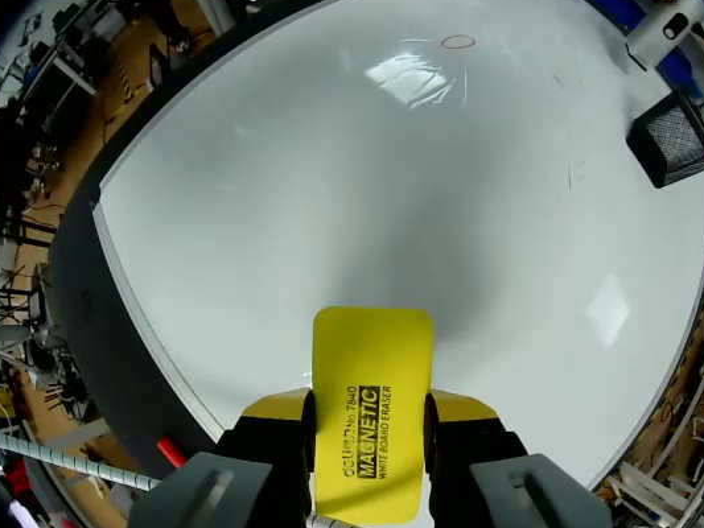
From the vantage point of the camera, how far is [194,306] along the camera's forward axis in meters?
0.178

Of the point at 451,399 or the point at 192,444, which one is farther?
the point at 192,444

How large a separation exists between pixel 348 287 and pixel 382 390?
0.084 metres

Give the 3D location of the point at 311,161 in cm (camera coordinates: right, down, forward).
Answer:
(-2.9, -7.1, 18.3)

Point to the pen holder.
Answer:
[674, 139]

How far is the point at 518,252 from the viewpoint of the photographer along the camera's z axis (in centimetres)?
16.5

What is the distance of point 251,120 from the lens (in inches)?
7.58

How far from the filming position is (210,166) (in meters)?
0.191

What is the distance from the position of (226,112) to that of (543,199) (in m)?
0.264

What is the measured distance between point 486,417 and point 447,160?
0.534 ft

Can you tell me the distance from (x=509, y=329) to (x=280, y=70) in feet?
0.904

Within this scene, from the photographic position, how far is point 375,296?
0.170m

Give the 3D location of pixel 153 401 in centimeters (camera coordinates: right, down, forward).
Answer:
(-17.6, 11.8, 17.6)

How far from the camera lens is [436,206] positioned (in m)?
0.173

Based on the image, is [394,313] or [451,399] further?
[394,313]

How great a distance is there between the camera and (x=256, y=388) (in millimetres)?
168

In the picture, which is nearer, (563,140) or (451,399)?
(451,399)

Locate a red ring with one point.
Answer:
(460, 42)

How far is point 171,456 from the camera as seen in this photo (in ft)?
0.534

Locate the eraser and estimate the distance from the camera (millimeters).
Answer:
(371, 404), 94 millimeters
